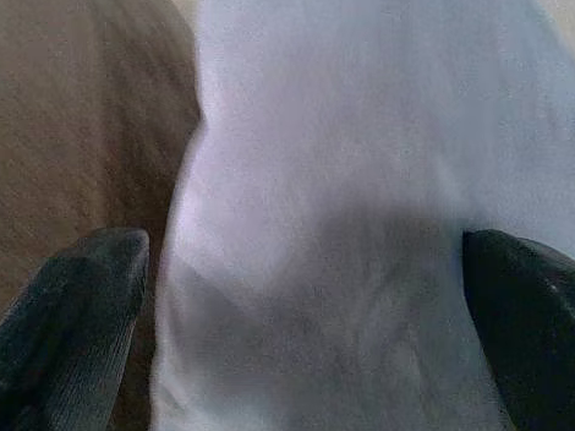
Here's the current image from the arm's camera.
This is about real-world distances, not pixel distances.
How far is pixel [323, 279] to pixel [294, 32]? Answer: Approximately 5.6 centimetres.
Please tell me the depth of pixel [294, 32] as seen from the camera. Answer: 11.2 centimetres, roughly.
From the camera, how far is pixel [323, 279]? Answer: It's about 9.9 centimetres away.
